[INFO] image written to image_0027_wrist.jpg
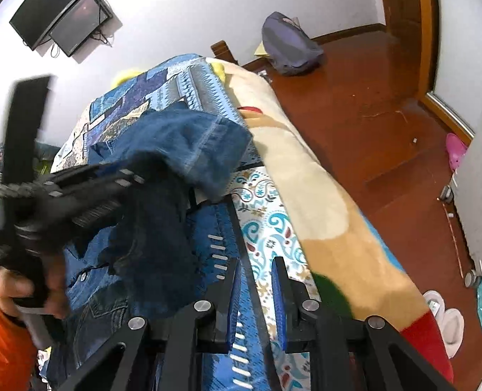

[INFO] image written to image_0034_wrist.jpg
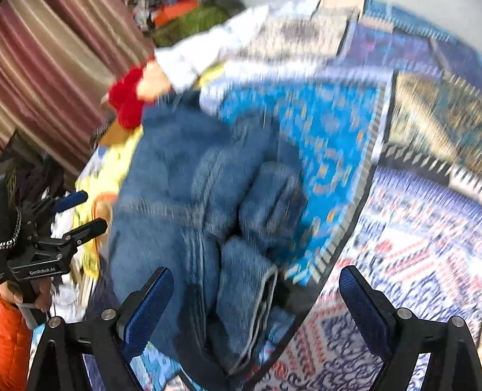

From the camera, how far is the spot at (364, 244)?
About 15.5 cm.
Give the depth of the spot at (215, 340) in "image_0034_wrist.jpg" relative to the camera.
It's 13.4 cm away.
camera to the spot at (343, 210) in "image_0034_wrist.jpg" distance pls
Approximately 18.0 cm.
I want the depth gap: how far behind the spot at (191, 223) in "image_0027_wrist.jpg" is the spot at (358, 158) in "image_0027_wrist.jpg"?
59.2 cm, approximately.
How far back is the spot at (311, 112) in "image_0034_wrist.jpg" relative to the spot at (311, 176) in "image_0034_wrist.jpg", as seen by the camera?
Just about 4.1 cm.
